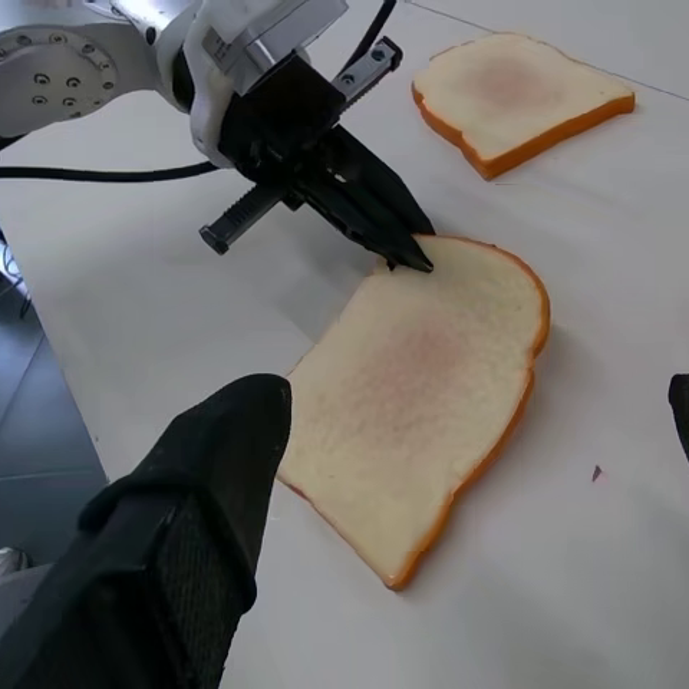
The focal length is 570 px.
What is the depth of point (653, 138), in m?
0.349
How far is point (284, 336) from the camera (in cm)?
30.2
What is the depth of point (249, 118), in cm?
24.3
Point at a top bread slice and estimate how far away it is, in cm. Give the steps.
Location: (411, 391)
Opposite edges: (323, 514), (507, 252)
Size in pixels = sqrt((507 - 323)^2 + (514 - 252)^2) = 320 px
True size: about 14.4 cm
Distance from the camera = focal length * true size / size in pixels = 570 * 14.4 / 320 = 25.6 cm
